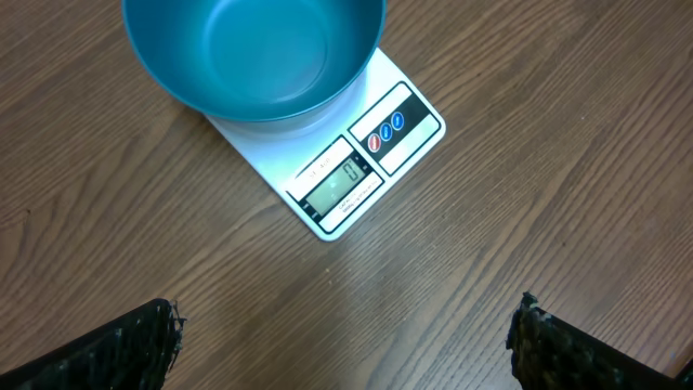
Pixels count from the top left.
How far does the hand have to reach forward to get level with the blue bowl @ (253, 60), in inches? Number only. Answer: 9.2
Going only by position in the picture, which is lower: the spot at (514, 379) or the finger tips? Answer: the spot at (514, 379)
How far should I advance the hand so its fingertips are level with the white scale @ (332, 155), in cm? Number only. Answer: 21.3
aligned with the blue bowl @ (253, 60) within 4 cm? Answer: no
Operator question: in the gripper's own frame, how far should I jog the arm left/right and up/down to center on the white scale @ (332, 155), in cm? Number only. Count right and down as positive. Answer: [-1.2, 2.9]
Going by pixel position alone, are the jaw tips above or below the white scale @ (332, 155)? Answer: below
